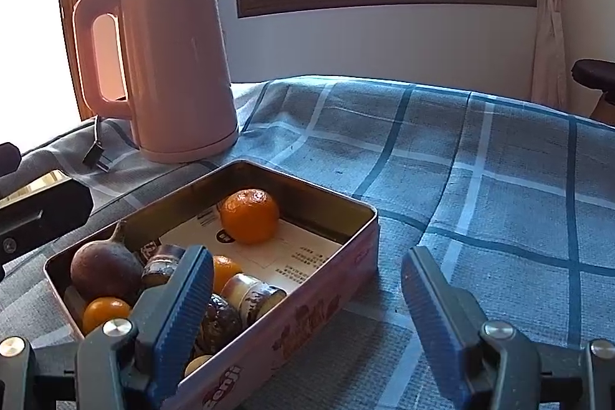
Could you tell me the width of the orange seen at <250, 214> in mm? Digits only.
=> 47
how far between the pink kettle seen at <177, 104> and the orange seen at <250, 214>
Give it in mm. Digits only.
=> 205
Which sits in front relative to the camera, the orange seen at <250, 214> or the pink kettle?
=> orange
